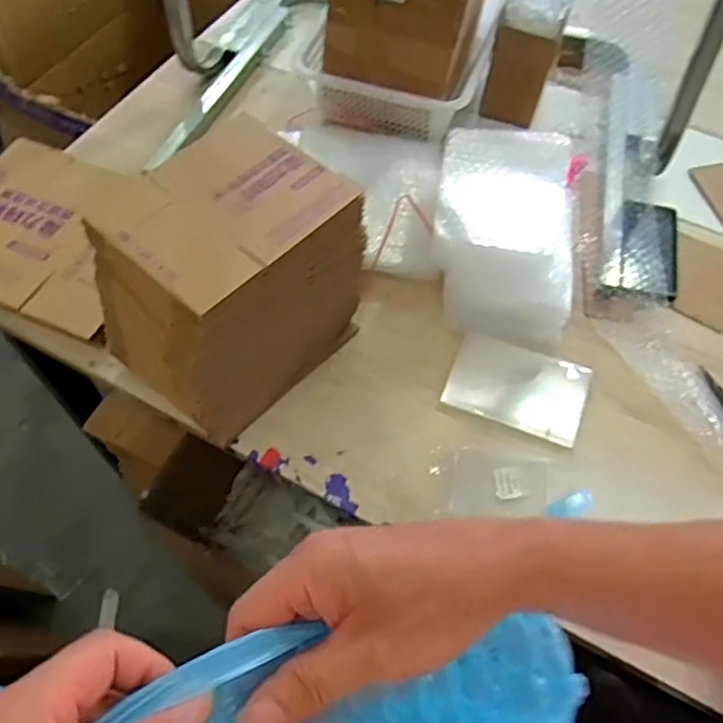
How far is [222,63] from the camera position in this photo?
1115mm

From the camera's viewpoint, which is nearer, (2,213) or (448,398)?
(448,398)

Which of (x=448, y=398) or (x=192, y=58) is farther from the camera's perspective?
(x=192, y=58)

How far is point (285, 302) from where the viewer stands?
2.273ft

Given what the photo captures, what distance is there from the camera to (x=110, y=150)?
0.985 metres

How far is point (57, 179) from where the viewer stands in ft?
3.105

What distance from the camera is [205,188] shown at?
0.712 metres

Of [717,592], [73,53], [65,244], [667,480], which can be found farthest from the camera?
[73,53]

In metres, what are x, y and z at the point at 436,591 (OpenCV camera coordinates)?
(0.032, 0.098, 0.287)

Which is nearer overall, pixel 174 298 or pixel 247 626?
pixel 247 626

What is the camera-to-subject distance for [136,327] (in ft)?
2.363

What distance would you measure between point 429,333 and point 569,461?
0.738ft

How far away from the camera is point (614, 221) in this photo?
0.921 meters

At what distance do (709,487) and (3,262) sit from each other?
35.10 inches

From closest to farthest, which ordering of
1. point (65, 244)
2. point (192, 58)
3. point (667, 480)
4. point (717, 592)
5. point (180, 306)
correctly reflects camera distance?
1. point (717, 592)
2. point (180, 306)
3. point (667, 480)
4. point (65, 244)
5. point (192, 58)

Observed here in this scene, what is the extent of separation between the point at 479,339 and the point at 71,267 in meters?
0.524

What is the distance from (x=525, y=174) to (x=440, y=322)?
0.696ft

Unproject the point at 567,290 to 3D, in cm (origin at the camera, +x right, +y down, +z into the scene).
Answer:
(24.5, -8.4, 79.7)

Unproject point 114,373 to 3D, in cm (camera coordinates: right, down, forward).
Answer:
(-30.2, 1.5, 82.1)

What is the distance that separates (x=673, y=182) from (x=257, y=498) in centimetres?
82.4

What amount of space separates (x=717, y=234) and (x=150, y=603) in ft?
4.206

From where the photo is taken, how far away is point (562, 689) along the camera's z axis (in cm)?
42.0

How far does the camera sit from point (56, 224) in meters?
0.891
